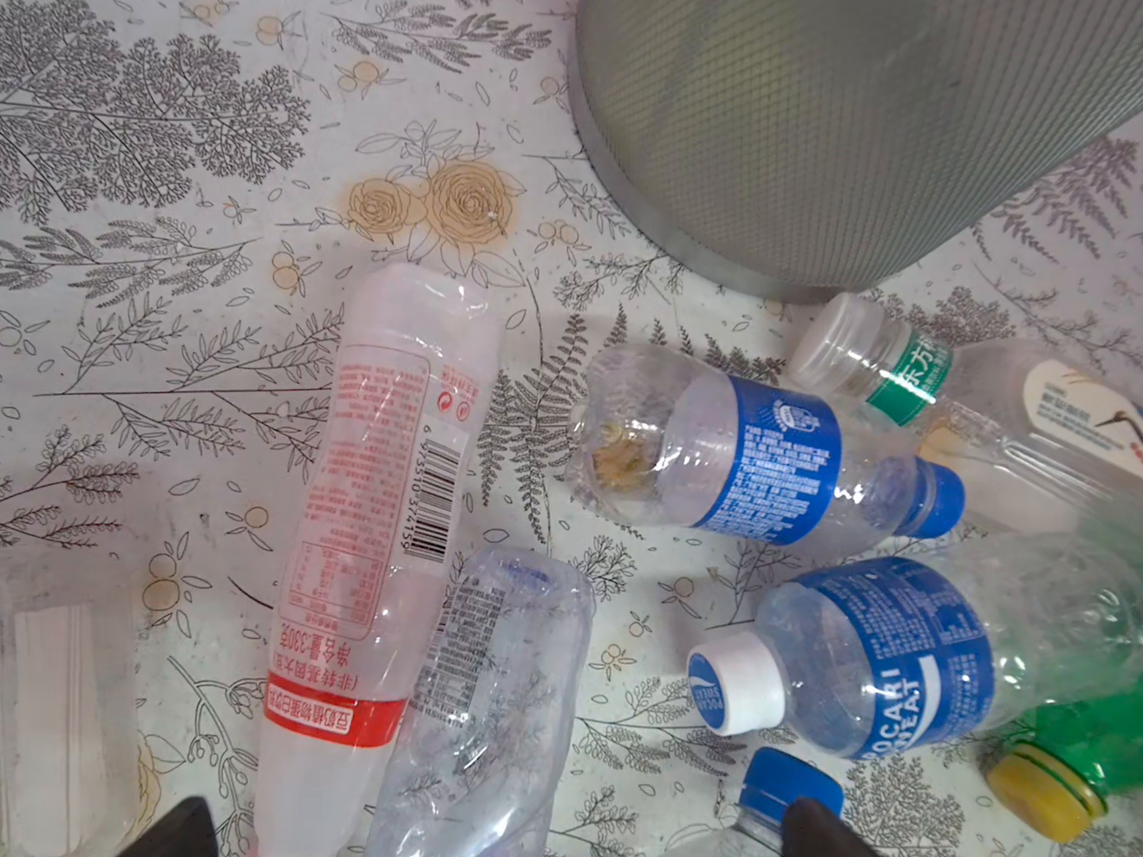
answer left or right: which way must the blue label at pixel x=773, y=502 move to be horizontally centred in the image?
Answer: Left
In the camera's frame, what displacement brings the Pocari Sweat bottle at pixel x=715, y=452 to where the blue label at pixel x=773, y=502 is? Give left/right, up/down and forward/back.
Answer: Right 2.4 centimetres / down 1.6 centimetres / forward 0.9 centimetres
